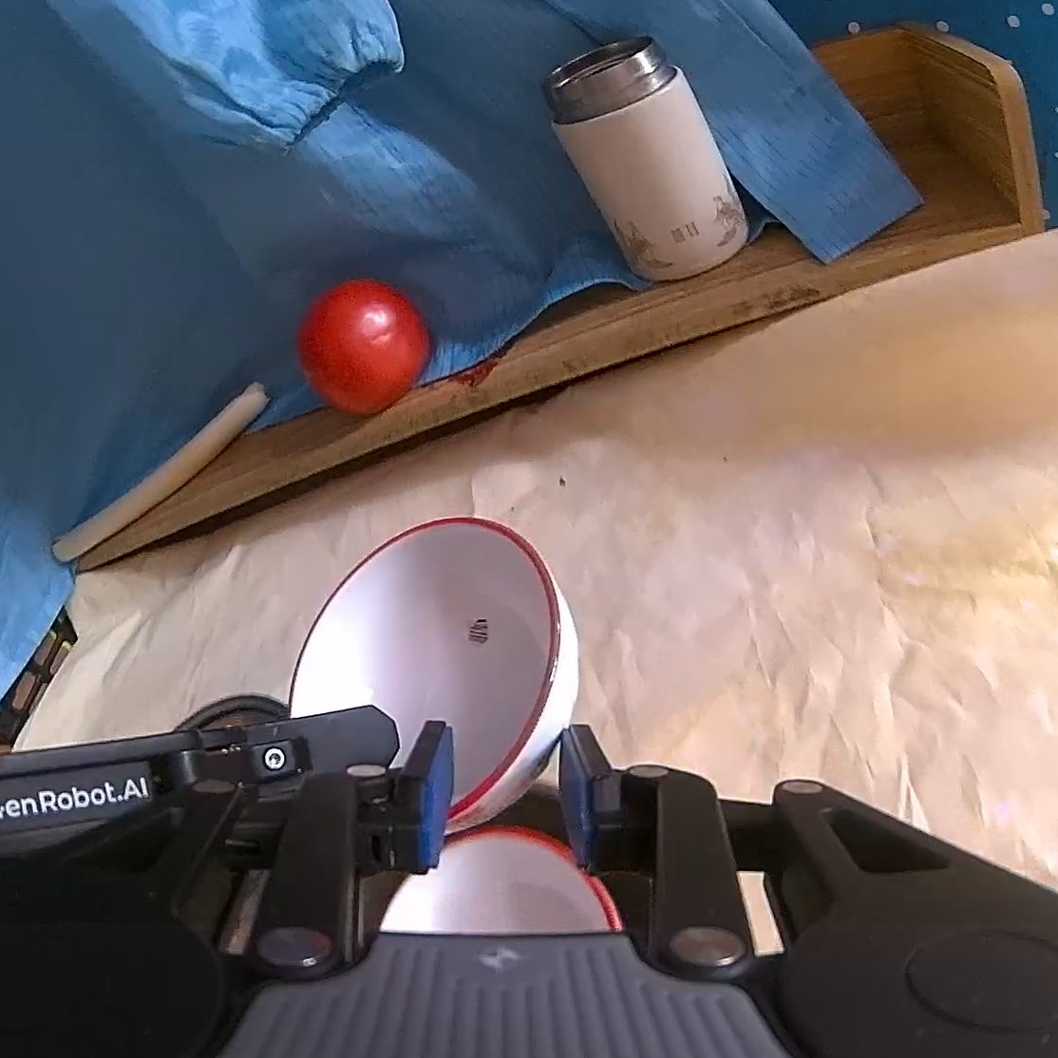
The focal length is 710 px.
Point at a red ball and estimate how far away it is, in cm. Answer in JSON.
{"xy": [363, 343], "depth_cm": 34.2}
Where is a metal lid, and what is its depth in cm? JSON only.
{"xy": [600, 82], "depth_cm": 24.1}
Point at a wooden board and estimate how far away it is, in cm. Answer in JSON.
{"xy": [938, 99], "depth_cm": 23.9}
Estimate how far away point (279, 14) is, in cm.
19.8
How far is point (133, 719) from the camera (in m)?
0.45
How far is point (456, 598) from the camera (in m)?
0.19
